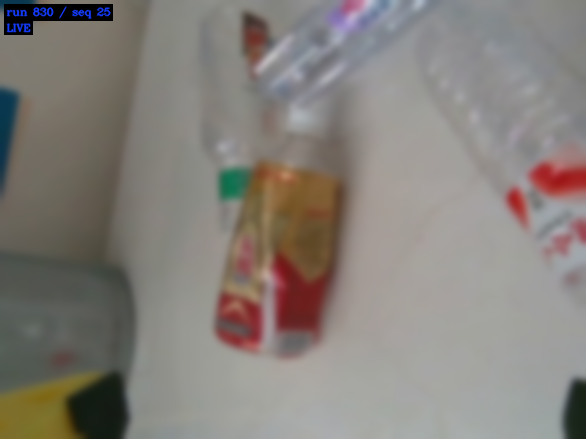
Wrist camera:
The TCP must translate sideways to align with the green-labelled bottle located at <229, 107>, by 10.0 cm left.
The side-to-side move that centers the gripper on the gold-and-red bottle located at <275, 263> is 4.9 cm left.
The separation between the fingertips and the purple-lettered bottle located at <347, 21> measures 28.3 cm.
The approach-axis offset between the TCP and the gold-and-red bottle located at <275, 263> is 20.8 cm.
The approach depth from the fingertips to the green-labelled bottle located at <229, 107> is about 32.9 cm.
